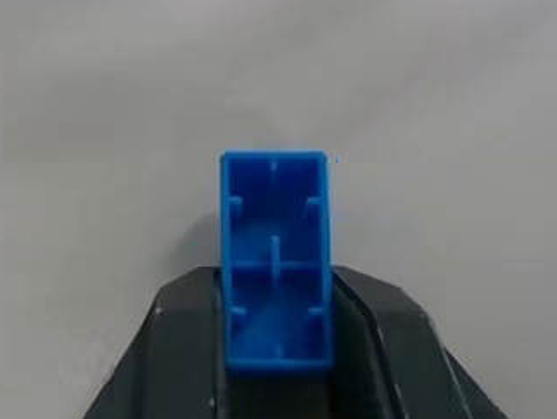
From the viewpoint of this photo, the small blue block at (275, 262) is 9.5 centimetres away.
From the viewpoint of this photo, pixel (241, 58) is 12.4 centimetres away.
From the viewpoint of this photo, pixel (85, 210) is 11.1 centimetres away.
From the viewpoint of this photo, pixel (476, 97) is 12.4 centimetres away.
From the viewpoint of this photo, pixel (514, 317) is 10.5 centimetres away.
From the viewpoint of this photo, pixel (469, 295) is 10.5 centimetres away.
